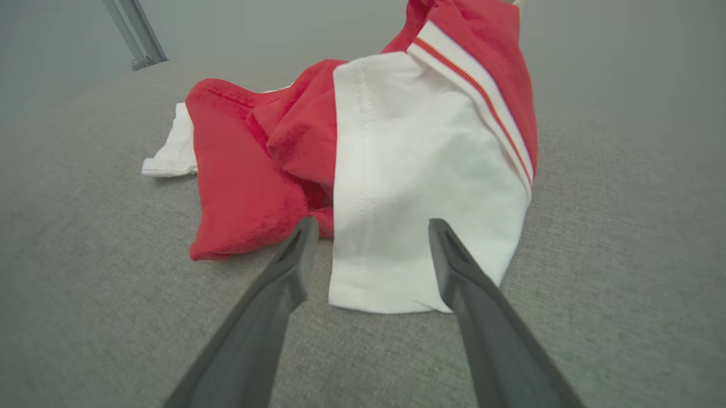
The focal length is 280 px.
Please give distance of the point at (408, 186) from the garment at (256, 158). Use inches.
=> 3.8
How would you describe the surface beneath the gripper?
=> A plain grey, finely textured surface
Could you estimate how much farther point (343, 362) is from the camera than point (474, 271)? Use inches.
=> 1.5
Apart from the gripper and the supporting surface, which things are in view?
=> A red and white garment; a grey metal post
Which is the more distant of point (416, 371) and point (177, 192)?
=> point (177, 192)
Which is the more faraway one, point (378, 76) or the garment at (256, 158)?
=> garment at (256, 158)
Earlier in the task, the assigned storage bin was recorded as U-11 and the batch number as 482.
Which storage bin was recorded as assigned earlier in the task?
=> The assigned storage bin was recorded as U-11.
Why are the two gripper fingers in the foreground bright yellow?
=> They are dark grey, not yellow.
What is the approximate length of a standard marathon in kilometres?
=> About 42 kilometres
